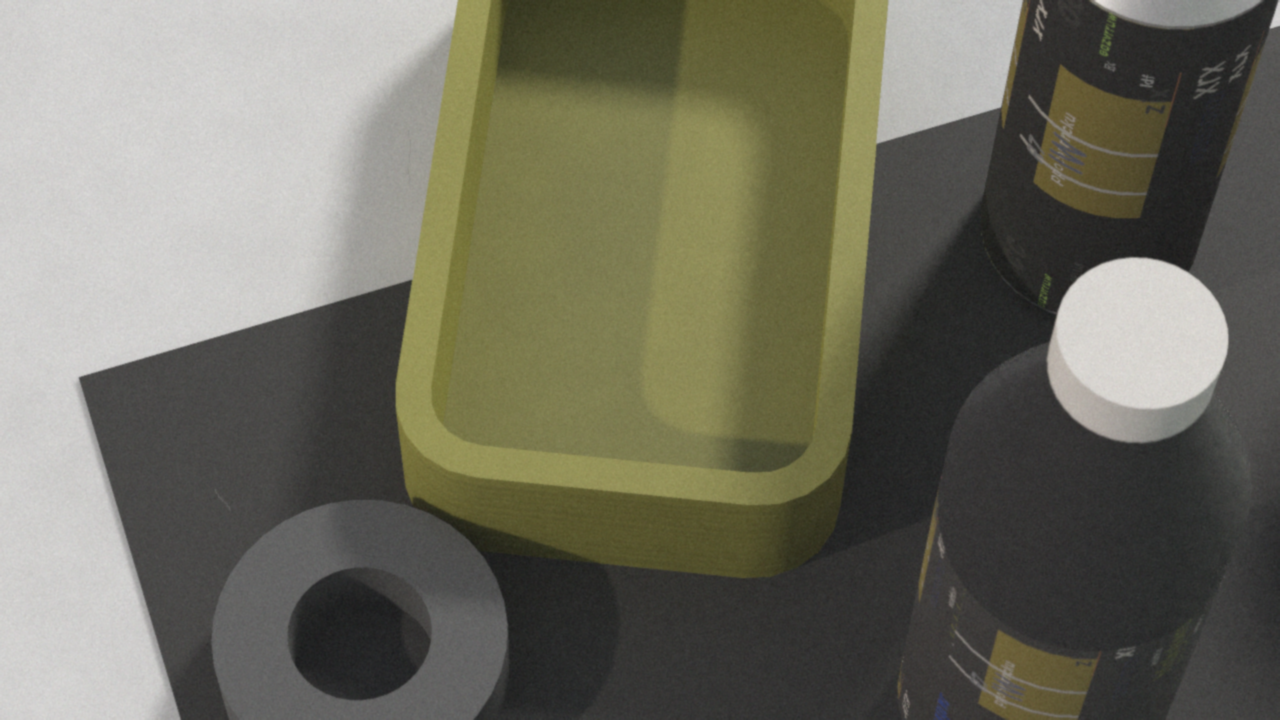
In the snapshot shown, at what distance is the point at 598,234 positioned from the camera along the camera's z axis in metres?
0.79

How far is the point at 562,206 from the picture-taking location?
0.79 meters

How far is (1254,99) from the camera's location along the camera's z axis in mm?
810

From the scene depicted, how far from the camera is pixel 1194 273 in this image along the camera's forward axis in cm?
78.7

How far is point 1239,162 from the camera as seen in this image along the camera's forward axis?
2.630ft

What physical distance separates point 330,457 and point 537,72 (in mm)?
115

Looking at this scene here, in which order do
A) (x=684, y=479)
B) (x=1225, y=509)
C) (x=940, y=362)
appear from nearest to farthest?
(x=1225, y=509)
(x=684, y=479)
(x=940, y=362)

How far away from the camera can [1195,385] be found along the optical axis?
0.56m

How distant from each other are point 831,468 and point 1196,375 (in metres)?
0.16

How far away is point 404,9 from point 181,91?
60mm

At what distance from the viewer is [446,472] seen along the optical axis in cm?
71.8

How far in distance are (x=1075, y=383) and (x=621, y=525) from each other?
0.18 meters

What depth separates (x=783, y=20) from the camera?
0.82 meters

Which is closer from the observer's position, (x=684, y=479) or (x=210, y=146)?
(x=684, y=479)

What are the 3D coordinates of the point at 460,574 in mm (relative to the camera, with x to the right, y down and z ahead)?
(-40, 48, 727)

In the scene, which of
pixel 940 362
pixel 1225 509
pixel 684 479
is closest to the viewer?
pixel 1225 509

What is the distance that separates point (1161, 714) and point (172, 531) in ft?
0.76

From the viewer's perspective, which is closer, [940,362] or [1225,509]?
[1225,509]

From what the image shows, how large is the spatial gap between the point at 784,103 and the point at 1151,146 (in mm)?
126

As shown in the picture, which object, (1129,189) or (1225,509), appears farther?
(1129,189)

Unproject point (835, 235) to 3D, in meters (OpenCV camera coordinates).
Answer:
(0.045, -0.029, 0.746)

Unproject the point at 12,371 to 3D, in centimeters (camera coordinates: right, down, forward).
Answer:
(-14.9, 0.3, 77.2)

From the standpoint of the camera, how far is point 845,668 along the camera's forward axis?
73.8 centimetres
